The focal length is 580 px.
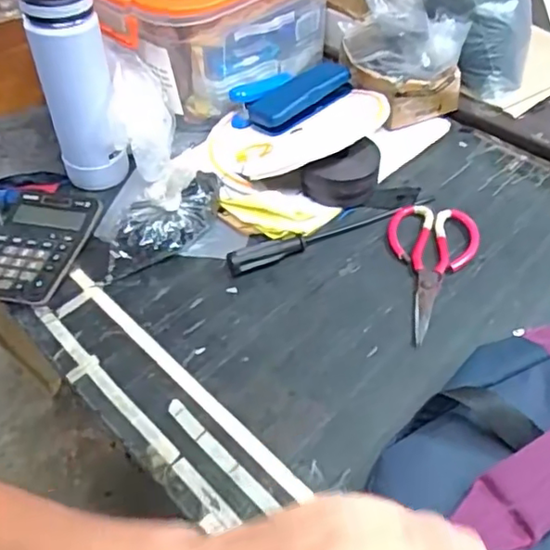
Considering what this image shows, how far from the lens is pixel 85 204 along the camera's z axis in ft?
2.33

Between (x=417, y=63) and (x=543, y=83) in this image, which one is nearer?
(x=417, y=63)

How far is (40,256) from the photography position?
2.207 ft

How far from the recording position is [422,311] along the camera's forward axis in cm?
59.5

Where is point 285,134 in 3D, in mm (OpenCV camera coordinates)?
(14, -183, 744)

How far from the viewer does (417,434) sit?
475mm

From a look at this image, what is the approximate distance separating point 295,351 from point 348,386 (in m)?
0.06

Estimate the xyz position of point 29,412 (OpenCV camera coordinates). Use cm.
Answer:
(-57.6, 31.8, 149.0)

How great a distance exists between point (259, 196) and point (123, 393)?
26.4cm

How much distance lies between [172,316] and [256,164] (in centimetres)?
21.1

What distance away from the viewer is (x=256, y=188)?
0.69 meters

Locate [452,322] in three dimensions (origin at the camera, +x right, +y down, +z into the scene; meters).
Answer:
(0.181, 0.048, 0.588)

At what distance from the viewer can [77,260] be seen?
675 millimetres

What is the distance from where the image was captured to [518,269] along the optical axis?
628mm

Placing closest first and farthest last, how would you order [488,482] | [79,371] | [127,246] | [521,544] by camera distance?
[521,544] < [488,482] < [79,371] < [127,246]

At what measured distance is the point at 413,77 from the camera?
747 millimetres

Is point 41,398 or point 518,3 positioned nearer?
point 518,3

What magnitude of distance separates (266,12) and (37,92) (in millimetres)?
335

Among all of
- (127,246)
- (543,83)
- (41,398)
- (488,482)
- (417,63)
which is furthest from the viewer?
(41,398)

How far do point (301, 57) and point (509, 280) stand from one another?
483 mm

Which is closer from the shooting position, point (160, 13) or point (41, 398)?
point (160, 13)

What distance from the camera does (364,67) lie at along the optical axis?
2.571ft

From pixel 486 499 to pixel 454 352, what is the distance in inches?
6.77
